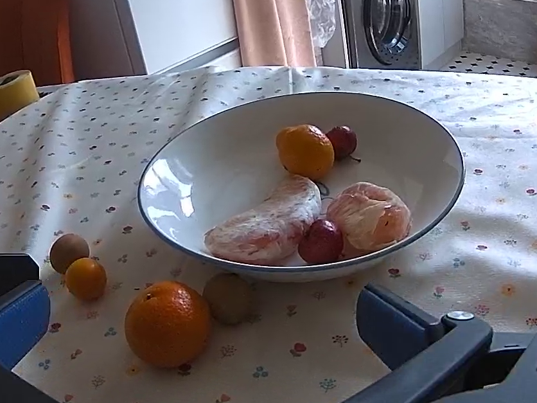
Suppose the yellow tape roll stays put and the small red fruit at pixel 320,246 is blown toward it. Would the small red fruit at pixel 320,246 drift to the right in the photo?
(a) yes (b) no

b

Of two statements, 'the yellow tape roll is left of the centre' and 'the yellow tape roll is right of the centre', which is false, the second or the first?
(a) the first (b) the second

b

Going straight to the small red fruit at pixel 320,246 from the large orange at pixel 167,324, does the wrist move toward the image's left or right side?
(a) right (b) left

a

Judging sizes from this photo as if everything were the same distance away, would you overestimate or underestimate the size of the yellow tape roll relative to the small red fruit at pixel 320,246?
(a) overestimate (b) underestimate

b

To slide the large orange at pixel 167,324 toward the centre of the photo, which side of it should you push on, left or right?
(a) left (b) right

a

